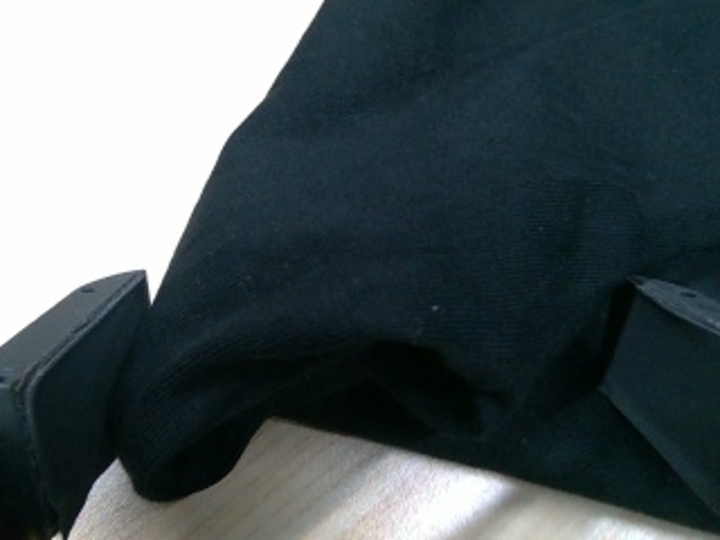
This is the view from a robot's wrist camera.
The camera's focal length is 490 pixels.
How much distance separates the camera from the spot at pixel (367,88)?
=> About 10.2 centimetres.
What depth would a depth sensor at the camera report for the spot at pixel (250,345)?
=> About 7.3 centimetres.
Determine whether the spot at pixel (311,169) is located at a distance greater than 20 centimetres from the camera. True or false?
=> False.
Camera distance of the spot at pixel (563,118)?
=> About 10.2 centimetres.
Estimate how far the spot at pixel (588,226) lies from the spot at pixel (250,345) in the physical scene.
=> About 6.4 centimetres.
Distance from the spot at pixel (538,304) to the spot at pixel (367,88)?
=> About 5.5 centimetres.
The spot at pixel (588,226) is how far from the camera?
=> About 9.1 centimetres.
